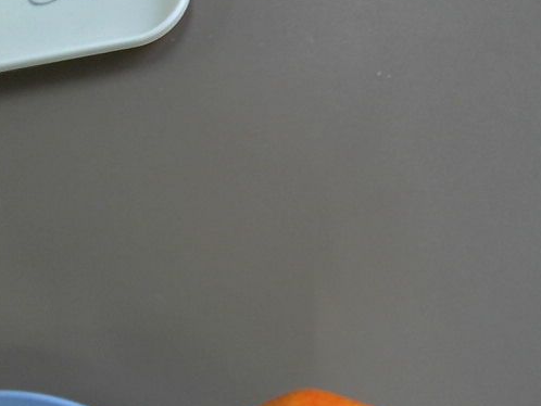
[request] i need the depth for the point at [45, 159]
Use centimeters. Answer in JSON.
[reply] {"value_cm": 26.1}
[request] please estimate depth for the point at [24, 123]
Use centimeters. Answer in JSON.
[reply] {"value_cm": 26.3}
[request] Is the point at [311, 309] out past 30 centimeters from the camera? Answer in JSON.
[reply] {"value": false}
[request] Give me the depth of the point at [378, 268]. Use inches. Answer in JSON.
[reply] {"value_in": 9.6}
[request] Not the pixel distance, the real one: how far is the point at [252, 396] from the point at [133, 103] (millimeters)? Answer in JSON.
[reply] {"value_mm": 159}
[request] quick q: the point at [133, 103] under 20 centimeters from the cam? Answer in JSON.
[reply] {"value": false}
